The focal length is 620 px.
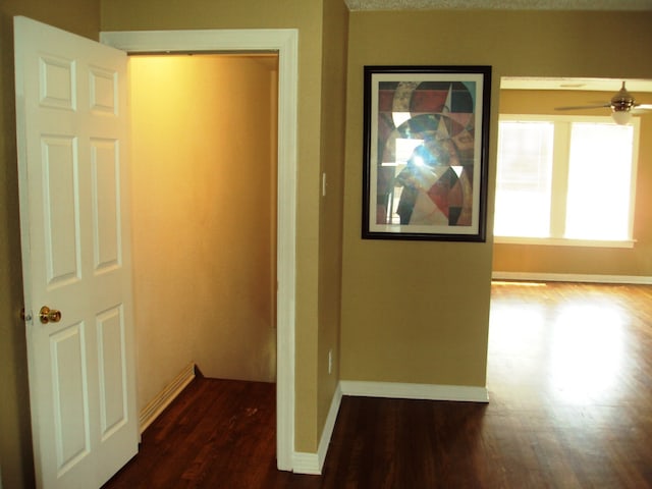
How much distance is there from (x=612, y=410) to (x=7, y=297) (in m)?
3.56

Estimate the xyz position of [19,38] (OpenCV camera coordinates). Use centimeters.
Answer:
(-110, -74, 225)

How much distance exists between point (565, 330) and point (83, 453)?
486 cm

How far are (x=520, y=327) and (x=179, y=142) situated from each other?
12.9 feet

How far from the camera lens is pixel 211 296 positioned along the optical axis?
182 inches

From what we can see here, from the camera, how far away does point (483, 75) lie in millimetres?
3883

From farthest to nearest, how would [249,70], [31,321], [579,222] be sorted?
[579,222]
[249,70]
[31,321]

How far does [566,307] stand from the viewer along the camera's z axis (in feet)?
23.7

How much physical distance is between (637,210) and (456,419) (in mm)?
6337

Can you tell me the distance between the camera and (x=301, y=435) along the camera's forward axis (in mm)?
3107

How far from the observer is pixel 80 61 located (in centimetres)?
259

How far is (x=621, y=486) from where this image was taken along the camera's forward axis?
298cm

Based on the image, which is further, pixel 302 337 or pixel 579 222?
pixel 579 222

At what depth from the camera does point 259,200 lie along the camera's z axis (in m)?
5.64

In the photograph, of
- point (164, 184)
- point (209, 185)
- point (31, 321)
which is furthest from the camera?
point (209, 185)

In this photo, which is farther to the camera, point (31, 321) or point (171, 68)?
point (171, 68)

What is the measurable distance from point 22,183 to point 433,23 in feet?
8.70

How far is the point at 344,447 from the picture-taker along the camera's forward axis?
11.1ft

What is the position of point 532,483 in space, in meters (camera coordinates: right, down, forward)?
(0.99, 1.15, 2.99)

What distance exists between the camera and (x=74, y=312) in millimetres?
2613

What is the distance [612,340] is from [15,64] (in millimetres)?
5416

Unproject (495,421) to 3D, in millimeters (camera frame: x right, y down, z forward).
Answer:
(1025, 1068, 3762)

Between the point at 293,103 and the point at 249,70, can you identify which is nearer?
the point at 293,103
